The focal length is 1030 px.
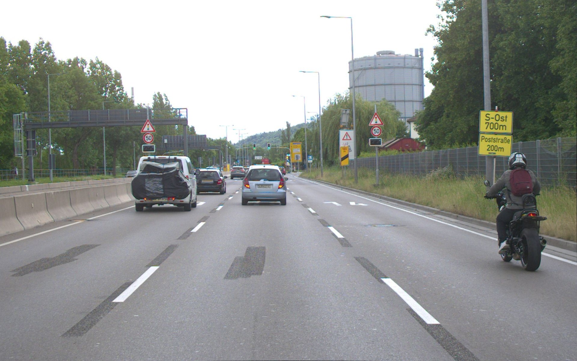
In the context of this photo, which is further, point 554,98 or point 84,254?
point 554,98

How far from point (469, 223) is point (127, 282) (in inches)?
612

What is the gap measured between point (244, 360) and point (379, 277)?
6.37 metres

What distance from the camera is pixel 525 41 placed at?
57598 mm

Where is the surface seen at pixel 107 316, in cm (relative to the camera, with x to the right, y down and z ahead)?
(-181, 140, 1040)

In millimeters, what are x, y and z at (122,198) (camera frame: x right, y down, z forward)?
(-6377, 819, 40060)

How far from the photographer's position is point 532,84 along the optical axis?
58.5 meters

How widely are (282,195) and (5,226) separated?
1859 cm

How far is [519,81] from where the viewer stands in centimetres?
5931

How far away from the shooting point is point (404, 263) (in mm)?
16350

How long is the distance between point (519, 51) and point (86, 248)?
42379mm

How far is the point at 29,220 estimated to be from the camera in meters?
23.8

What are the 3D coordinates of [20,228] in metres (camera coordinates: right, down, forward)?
(-5.84, 1.12, 22.63)

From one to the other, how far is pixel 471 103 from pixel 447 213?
34780 mm

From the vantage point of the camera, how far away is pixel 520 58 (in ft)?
189

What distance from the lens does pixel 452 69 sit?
62861mm

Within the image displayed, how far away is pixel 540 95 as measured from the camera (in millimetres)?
57910

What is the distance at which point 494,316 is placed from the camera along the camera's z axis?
34.5 ft

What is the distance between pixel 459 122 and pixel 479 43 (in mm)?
5968

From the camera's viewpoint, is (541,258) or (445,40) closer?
(541,258)

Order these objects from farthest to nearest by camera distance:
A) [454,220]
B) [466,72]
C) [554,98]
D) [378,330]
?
1. [466,72]
2. [554,98]
3. [454,220]
4. [378,330]

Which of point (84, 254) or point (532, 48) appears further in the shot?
point (532, 48)

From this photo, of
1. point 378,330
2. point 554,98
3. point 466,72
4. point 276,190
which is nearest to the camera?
point 378,330
